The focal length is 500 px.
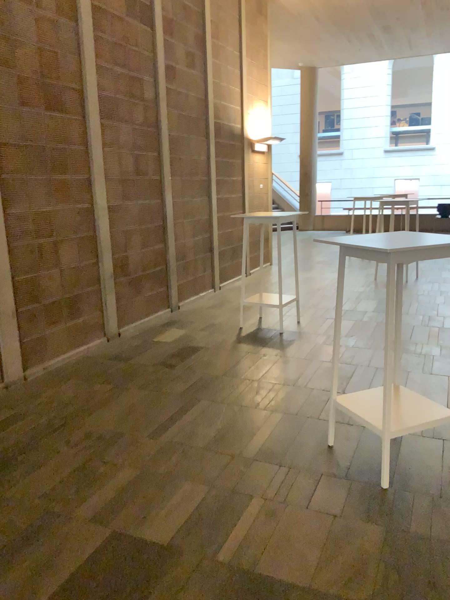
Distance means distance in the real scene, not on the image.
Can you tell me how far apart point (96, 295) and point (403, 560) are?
3.52 m

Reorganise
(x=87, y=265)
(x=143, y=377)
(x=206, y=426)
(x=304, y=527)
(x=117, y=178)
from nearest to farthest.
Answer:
(x=304, y=527) → (x=206, y=426) → (x=143, y=377) → (x=87, y=265) → (x=117, y=178)

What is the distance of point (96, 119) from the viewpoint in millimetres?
4637

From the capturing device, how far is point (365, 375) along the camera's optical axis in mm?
3773

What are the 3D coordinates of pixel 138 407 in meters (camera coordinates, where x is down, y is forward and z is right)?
(0.75, 3.41, -0.60)

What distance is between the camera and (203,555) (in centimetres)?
204

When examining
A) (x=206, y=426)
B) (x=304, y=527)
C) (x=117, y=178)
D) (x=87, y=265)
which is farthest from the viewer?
(x=117, y=178)

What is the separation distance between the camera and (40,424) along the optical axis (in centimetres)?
320

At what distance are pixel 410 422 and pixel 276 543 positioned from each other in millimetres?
938

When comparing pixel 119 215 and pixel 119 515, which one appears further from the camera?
pixel 119 215

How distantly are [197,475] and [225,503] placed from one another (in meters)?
0.28

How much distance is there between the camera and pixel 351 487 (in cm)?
245

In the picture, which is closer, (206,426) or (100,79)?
(206,426)

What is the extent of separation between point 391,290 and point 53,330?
294cm

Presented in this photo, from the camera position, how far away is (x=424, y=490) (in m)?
2.42

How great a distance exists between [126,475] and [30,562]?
2.17 ft

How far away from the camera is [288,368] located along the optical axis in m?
4.09

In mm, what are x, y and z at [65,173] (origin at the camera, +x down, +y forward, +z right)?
(-1062, 4258, -1364)

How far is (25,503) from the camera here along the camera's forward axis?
240 cm

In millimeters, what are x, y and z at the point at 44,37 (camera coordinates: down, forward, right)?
(-2050, 3936, -1427)

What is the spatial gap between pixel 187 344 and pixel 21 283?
157cm

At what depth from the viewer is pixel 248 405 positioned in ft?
11.2

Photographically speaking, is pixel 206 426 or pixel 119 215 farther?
pixel 119 215
